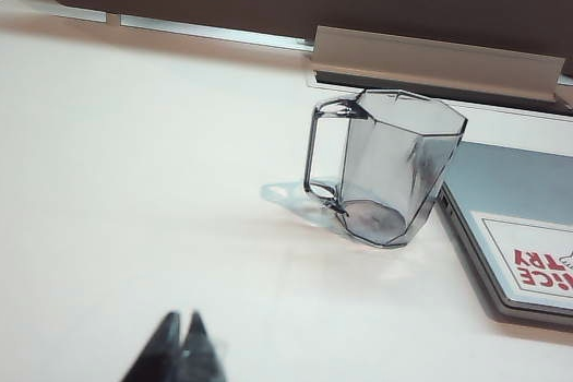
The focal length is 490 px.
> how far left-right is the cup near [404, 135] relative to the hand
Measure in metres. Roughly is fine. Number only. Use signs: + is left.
-0.12
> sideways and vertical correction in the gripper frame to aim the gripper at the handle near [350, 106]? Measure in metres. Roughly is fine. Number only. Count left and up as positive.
[-0.09, -0.08]
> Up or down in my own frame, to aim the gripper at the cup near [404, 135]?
down
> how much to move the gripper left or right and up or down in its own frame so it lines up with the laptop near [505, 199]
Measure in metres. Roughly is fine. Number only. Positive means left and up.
[-0.24, -0.18]
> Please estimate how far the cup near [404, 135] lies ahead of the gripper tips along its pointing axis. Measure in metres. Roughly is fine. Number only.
0.22
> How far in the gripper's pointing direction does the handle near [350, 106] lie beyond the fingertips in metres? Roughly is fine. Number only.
0.26
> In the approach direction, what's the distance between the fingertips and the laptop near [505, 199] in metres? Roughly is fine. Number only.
0.28
